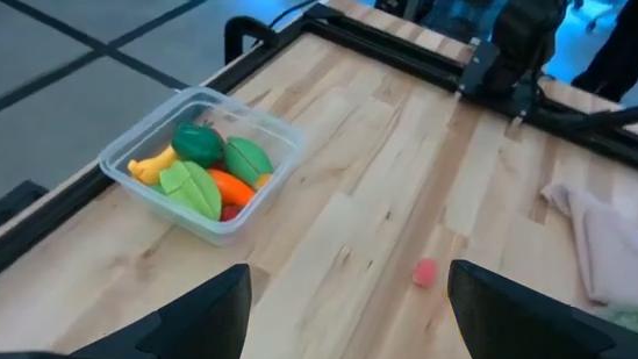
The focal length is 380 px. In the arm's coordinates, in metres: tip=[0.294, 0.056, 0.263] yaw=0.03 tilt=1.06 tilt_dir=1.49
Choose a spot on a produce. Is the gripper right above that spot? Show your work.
Produce: pixel (190, 187)
Where the gripper would land: below the image
Error right in the image ≈ -0.100 m
Error up in the image ≈ 0.208 m
Image right, in the arm's axes = (cos(yaw), sin(yaw)) = (cos(0.03), sin(0.03)) = (1.000, 0.030)
Image up, in the arm's axes = (-sin(yaw), cos(yaw)) = (-0.030, 1.000)
Move = error right * image right + error up * image up = -0.100 * (1.000, 0.030) + 0.208 * (-0.030, 1.000) = (-0.106, 0.205) m
Goal = tip + move = (0.294, 0.056) + (-0.106, 0.205) = (0.188, 0.261) m
Length of the move = sqrt((-0.106)^2 + 0.205^2) = 0.231 m
Lined up (within 0.02 m)? 0.231 >= 0.02, so no
